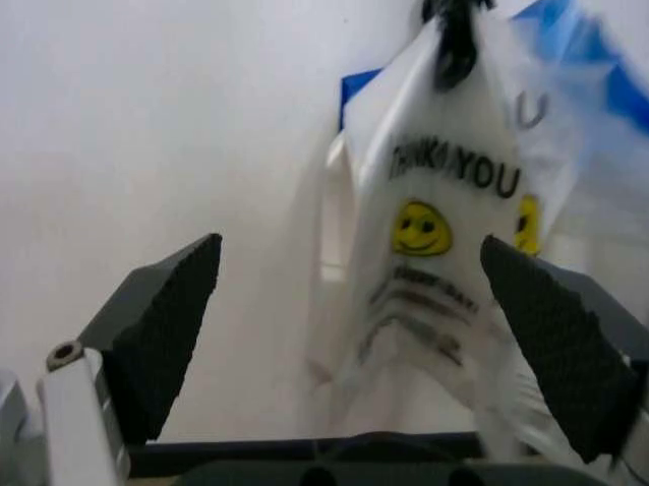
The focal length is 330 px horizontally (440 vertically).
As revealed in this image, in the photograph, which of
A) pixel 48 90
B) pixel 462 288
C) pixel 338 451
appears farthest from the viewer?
pixel 338 451

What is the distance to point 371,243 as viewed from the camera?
0.399 meters

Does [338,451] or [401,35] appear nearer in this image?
[401,35]

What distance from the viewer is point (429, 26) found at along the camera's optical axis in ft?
1.255

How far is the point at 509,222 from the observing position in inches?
15.67

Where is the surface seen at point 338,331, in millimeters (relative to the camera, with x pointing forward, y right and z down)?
(398, 16, 81)

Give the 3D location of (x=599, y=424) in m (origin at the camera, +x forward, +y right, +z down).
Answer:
(0.074, 0.063, 0.031)

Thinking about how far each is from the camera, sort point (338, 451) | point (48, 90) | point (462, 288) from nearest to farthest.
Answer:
point (48, 90)
point (462, 288)
point (338, 451)

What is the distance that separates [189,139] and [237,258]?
13.1 centimetres

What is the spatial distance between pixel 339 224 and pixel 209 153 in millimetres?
177

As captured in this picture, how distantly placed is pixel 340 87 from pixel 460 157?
0.168 metres

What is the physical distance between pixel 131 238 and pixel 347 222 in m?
0.277

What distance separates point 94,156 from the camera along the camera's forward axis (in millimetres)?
381

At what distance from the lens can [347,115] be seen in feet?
1.232

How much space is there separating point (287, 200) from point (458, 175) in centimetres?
22.7

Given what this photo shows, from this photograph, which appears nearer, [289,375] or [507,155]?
[507,155]

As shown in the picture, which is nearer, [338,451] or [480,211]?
[480,211]

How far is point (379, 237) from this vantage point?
413 mm

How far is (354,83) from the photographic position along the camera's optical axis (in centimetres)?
41.0

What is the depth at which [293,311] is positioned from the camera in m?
0.490

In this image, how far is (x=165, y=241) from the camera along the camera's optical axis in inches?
16.74

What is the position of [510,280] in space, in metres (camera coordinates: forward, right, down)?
(0.107, 0.061, 0.009)

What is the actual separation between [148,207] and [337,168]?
0.241m
